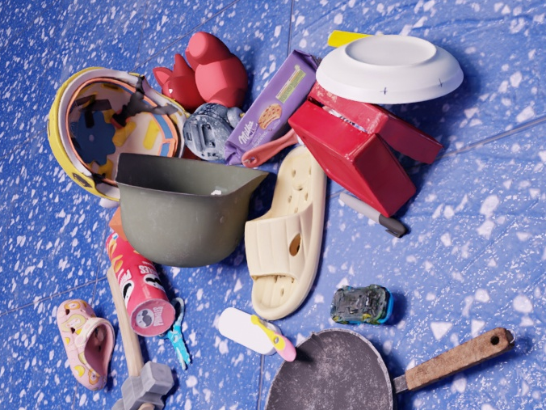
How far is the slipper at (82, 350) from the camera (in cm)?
130.4
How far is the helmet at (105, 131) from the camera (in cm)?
121.9
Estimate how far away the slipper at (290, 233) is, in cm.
103.1
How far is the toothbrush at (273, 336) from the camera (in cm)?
97.1
